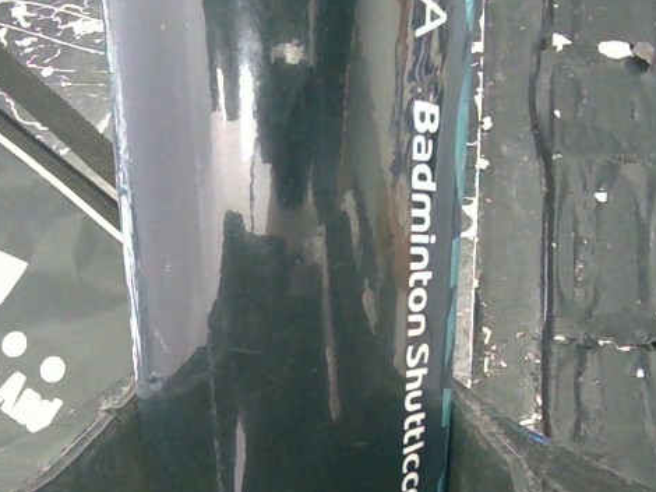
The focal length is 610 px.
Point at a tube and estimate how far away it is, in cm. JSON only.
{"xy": [289, 76], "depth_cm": 8.8}
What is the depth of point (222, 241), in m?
0.10
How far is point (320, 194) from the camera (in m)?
0.09
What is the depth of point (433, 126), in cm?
9.5
